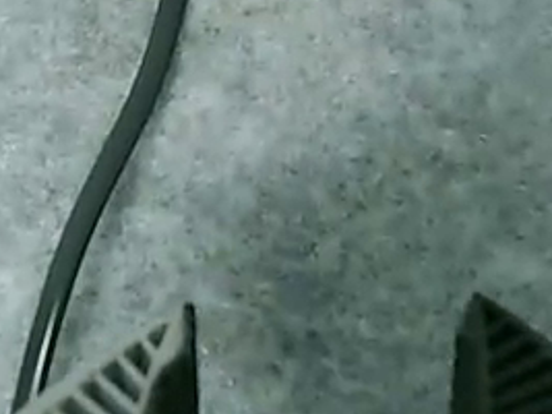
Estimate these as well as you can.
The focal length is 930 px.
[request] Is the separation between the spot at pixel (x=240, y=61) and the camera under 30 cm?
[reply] Yes
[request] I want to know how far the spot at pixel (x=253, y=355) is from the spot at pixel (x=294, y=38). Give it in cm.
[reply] It's about 5.9 cm.
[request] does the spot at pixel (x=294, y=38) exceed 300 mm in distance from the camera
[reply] No
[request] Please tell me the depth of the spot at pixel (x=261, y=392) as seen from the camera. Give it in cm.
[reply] It's about 16.5 cm away.
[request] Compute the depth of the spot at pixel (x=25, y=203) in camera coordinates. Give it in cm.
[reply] That's 18.0 cm.
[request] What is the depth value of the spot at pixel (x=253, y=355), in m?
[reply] It's about 0.167 m away.
